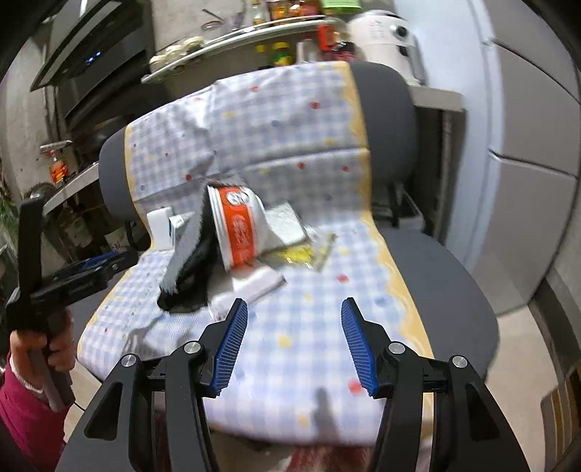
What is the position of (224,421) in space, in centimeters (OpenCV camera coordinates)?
(-7.5, 20.5, 18.0)

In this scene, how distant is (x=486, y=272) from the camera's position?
18.41 inches

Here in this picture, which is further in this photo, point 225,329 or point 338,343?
point 338,343

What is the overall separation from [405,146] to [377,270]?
0.257 metres

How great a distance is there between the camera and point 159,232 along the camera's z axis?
50.9 cm

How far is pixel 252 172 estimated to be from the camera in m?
0.436

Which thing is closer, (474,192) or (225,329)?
(225,329)

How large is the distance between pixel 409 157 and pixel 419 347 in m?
0.357

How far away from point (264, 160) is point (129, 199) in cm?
41.1

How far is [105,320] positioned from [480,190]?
35.13 inches

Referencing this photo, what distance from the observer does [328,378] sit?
0.200m

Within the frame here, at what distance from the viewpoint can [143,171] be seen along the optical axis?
48.0 cm

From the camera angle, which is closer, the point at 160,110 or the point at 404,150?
the point at 404,150

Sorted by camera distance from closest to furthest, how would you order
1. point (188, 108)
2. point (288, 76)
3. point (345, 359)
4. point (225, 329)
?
point (225, 329)
point (345, 359)
point (288, 76)
point (188, 108)

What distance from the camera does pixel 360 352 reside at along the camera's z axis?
7.4cm

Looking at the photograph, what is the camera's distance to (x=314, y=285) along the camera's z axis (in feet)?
1.084

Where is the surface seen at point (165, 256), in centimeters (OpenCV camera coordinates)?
(-30.3, 4.7, 48.9)

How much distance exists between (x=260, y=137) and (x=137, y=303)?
0.401 m

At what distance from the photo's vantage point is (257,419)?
0.175 m

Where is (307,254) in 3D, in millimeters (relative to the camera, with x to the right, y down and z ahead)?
(30, 32, 396)

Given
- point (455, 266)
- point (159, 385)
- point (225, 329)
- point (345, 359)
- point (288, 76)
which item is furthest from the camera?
point (288, 76)

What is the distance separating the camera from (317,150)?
1.349 feet

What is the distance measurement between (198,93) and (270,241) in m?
0.397
